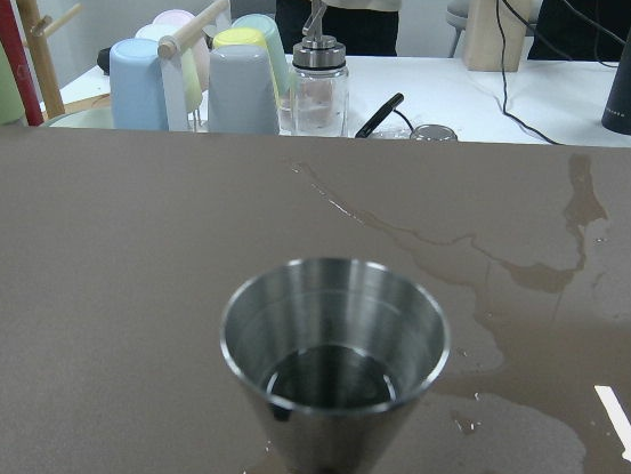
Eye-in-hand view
The depth of the point at 127,150 is 46.0 centimetres.
The photo places the point at 282,270 at a depth of 12.7 centimetres.
The point at 285,376 is at a depth of 13.3 centimetres.
The vector from the point at 127,150 to the point at 163,49 has a length of 9.8 centimetres.
